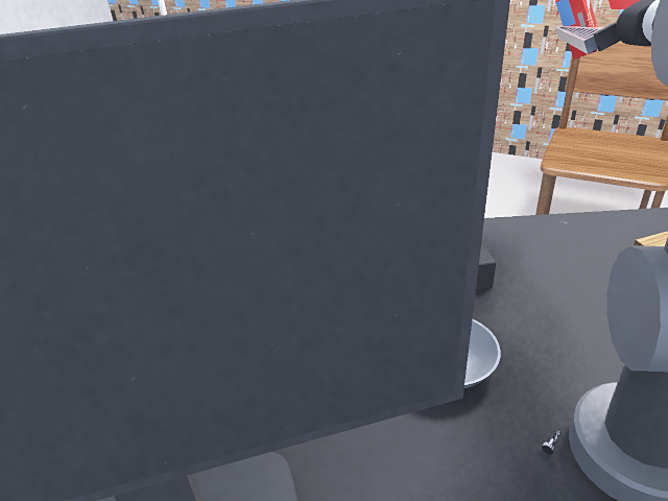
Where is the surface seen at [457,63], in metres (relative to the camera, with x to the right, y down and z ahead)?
(0.065, -0.099, 0.287)

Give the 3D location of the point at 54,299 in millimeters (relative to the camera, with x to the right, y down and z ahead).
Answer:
(-153, 27, 297)

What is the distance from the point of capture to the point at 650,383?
454 mm

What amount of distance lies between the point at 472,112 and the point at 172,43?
16.3cm

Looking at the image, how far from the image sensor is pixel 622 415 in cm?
49.6

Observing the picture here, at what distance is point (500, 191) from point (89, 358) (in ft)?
8.88

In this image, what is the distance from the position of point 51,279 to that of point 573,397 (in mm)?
543

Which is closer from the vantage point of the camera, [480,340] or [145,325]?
[145,325]

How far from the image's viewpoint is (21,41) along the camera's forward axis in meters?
0.23

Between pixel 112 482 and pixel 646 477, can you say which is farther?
pixel 646 477

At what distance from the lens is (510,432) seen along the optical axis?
572mm

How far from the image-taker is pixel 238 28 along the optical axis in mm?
248

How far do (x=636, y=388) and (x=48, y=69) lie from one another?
49.4 cm

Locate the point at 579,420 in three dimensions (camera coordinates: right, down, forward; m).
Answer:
(0.244, 0.168, 0.539)

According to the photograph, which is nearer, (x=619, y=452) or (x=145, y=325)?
(x=145, y=325)

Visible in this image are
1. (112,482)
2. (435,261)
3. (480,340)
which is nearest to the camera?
(435,261)

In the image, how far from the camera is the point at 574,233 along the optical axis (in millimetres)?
863

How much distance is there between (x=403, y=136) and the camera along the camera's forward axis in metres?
0.30

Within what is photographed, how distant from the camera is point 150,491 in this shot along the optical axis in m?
0.42

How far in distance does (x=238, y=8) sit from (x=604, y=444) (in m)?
0.50

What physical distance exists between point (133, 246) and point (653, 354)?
368mm

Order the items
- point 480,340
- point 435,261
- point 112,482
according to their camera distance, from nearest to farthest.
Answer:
point 435,261 → point 112,482 → point 480,340

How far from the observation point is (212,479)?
0.54 metres
